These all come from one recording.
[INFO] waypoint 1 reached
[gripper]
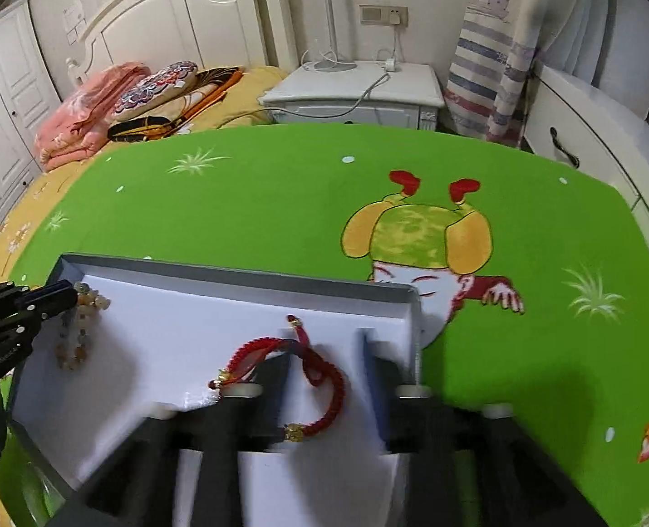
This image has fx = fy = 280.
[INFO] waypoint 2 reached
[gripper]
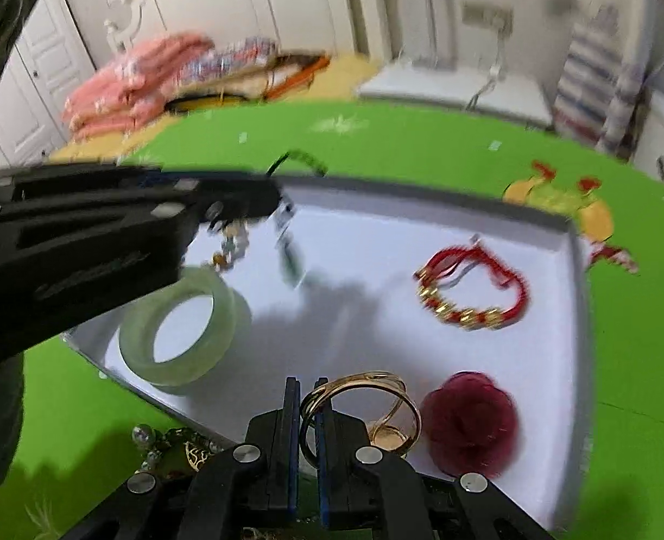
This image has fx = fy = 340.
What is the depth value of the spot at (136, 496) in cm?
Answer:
5.2 cm
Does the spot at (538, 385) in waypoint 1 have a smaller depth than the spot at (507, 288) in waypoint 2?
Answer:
yes
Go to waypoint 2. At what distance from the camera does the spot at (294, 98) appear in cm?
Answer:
89.8 cm
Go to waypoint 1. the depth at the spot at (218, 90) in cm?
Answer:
82.2 cm
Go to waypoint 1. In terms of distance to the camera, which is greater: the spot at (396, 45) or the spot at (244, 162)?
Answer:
the spot at (396, 45)
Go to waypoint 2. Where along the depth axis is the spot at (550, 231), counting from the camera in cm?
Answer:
17.9 cm
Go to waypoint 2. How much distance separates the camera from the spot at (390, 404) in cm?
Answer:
14.5 cm
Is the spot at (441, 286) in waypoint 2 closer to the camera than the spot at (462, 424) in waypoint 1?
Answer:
no
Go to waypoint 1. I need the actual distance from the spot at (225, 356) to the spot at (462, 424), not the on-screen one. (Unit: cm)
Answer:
11.9 cm
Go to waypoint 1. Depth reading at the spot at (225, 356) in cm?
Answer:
13.9 cm
